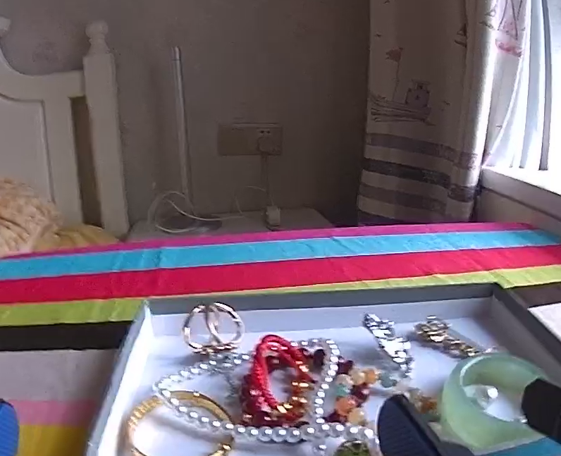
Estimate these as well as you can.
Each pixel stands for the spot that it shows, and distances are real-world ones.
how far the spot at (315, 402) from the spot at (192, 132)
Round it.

101 cm

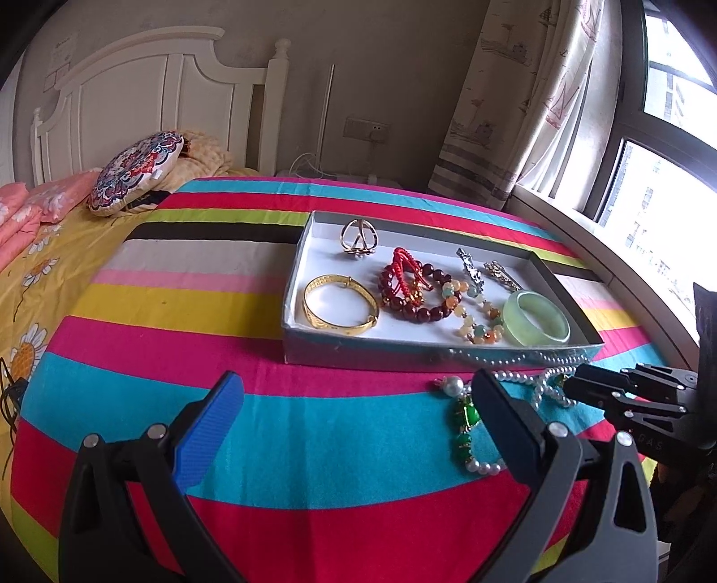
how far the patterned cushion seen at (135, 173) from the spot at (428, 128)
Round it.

110 cm

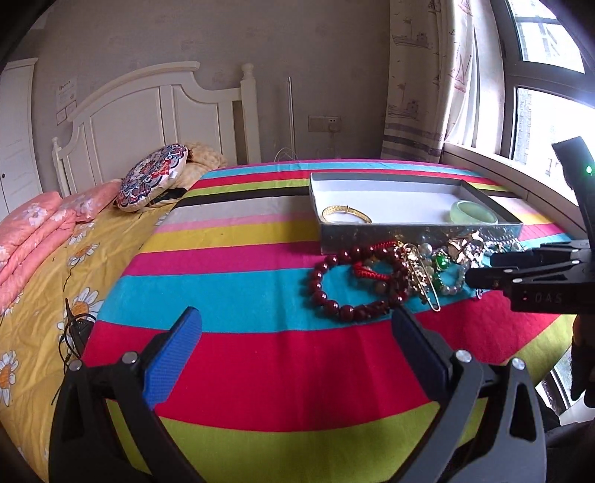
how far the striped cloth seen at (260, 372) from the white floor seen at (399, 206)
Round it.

28 cm

